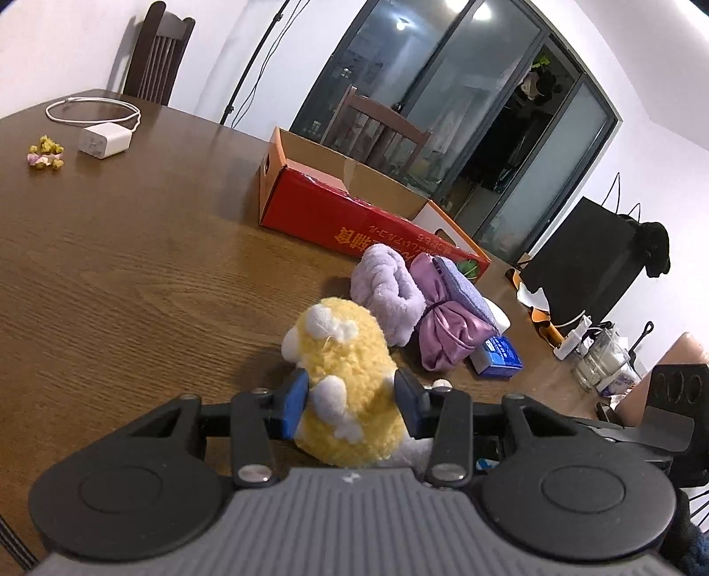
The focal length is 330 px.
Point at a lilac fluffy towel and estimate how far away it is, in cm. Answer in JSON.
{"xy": [382, 286], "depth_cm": 26.0}
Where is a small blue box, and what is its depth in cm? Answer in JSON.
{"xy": [496, 359], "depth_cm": 32.1}
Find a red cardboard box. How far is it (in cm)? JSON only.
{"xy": [316, 195], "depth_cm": 32.3}
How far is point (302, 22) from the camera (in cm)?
133.9
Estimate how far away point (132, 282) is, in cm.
18.6
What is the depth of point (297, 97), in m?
1.647
